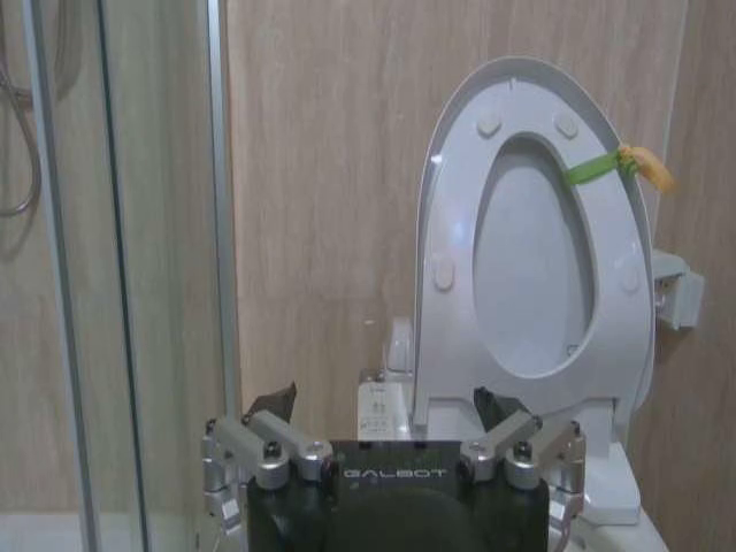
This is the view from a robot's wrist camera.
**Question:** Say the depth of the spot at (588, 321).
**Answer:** 0.658m

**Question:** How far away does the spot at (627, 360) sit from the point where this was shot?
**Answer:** 0.594m

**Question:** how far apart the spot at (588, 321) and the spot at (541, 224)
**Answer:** 0.155m

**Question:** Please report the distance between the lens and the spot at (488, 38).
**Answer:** 0.862m

